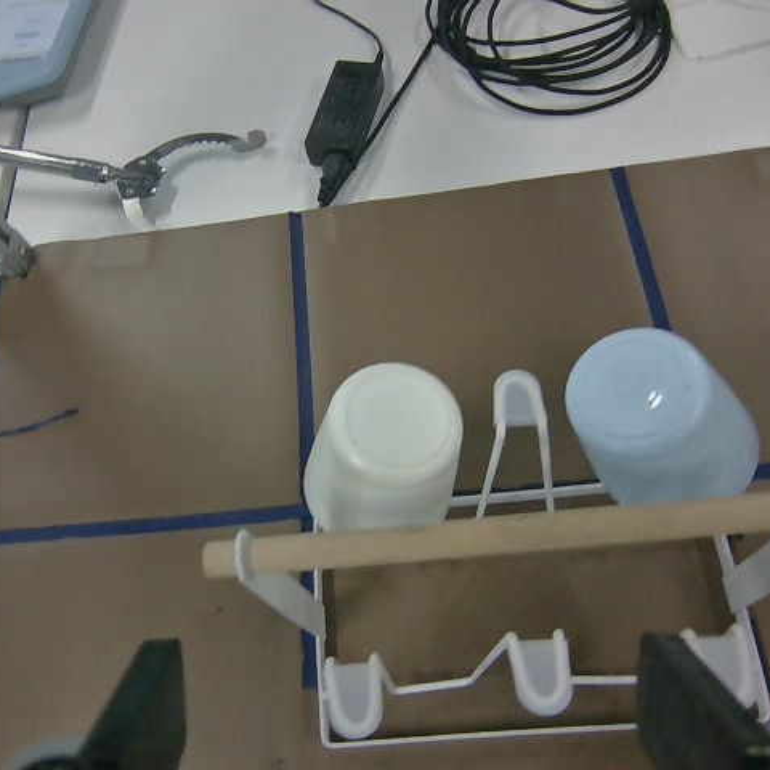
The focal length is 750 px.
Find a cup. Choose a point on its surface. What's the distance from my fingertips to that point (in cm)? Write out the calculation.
Where the fingertips would meet: pixel (406, 653), depth ≈ 16.0 cm
Cup: pixel (663, 429), depth ≈ 30.5 cm
Forward = object depth - fingertip depth = 30.5 - 16.0 = 14.5 cm
Right of the fingertips ≈ 11.6 cm
Down from the fingertips ≈ -4.0 cm
Distance = sqrt(forward^2 + right^2 + down^2) = sqrt(14.5^2 + 11.6^2 + (-4.0)^2) = 19.0 cm
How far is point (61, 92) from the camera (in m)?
0.78
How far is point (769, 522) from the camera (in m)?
0.26
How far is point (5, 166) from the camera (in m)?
0.74
